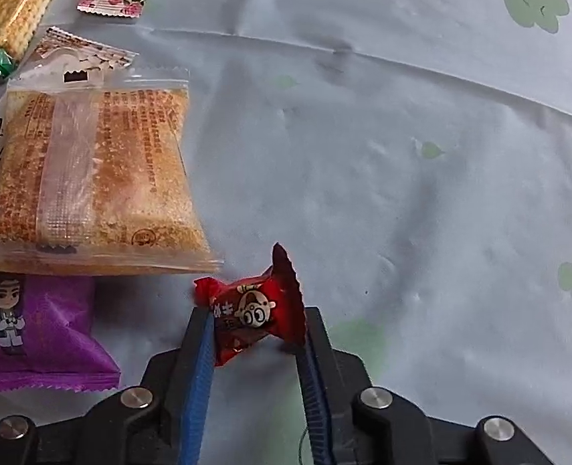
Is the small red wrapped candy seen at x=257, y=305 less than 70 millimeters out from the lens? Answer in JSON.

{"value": false}

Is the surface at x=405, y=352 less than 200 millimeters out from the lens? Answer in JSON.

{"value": true}

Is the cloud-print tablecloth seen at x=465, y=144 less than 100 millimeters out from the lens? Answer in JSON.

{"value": false}

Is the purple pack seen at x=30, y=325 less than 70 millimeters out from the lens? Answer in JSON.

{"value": false}

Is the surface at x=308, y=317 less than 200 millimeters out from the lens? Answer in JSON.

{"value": true}

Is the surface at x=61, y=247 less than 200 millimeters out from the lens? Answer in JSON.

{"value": true}

